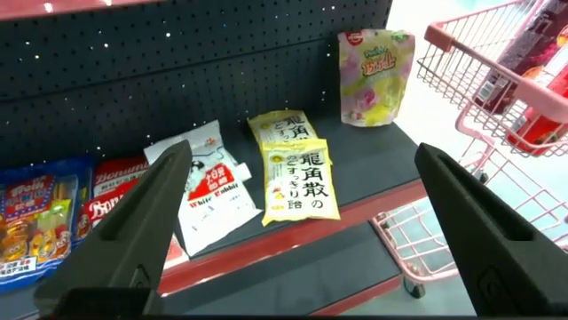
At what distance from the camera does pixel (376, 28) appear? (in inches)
It's 24.9 inches away.

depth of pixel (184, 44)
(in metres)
0.510 metres.

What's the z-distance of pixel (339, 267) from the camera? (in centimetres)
Looks like 85.0 centimetres.

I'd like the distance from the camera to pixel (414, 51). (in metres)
Depth: 0.634 metres.

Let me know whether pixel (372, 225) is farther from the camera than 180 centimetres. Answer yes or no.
No.

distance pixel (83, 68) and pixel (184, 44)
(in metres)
Estimated: 0.166 metres.

